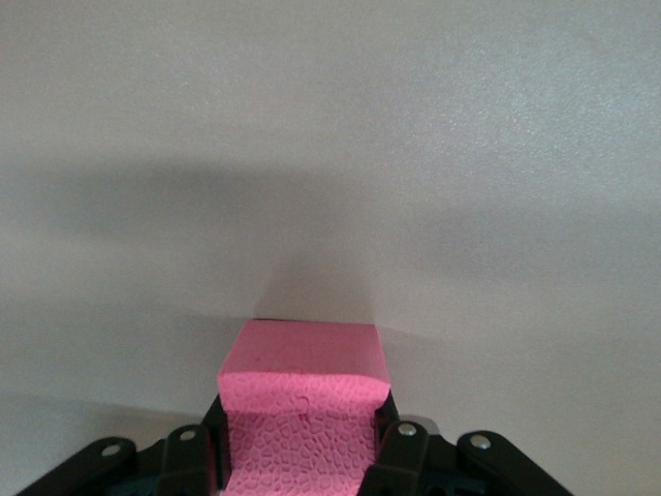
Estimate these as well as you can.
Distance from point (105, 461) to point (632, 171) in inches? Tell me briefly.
Estimated: 8 in.

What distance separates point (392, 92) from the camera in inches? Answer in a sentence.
Its depth is about 6 in.

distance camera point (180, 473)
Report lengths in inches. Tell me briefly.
4 in or so.

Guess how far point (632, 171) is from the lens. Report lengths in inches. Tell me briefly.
6 in, roughly.

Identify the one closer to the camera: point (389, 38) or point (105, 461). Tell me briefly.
Going with point (105, 461).

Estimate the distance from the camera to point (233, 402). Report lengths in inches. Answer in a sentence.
I'd estimate 5 in.

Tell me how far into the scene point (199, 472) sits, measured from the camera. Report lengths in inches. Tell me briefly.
4 in or so.

